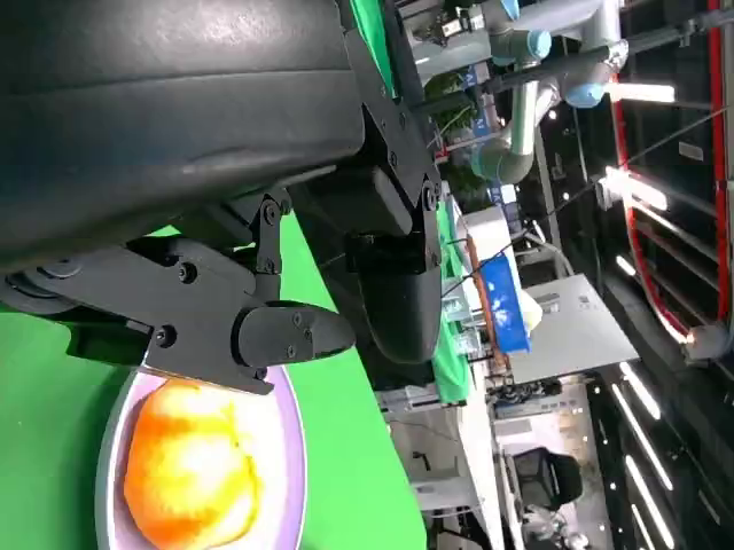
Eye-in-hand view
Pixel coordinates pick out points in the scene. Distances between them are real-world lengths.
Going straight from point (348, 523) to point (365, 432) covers 0.5 feet.
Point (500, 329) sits 3.6 feet from the camera.
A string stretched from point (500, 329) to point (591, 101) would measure 3.2 feet.
